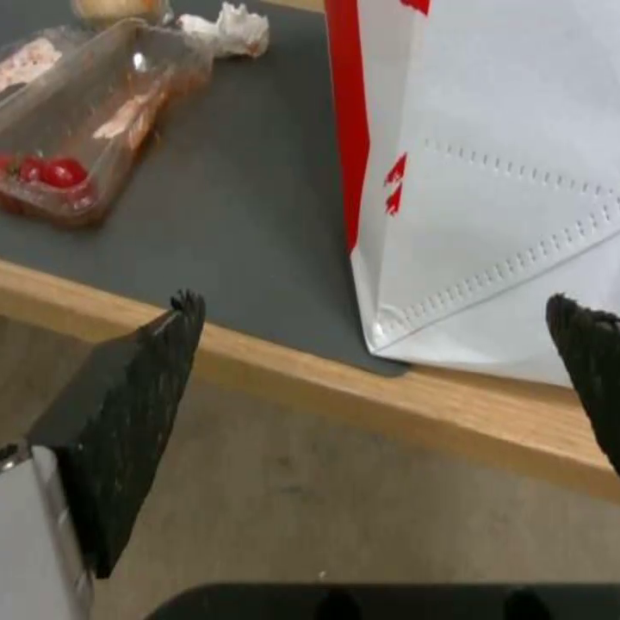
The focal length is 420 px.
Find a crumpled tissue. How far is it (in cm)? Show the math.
Position in the image: (227, 26)
Edge pixels: (181, 31), (269, 29)
Apparent span = √((269 - 181)² + (31 - 29)²) = 88 px
True span ≈ 8.3 cm
Depth = focal length · true span / apparent span = 420 · 8.3 / 88 = 39.6 cm
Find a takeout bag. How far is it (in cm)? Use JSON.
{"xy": [548, 172], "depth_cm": 16.5}
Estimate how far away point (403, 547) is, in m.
0.959
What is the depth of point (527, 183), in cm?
16.9
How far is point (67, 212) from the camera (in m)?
0.247
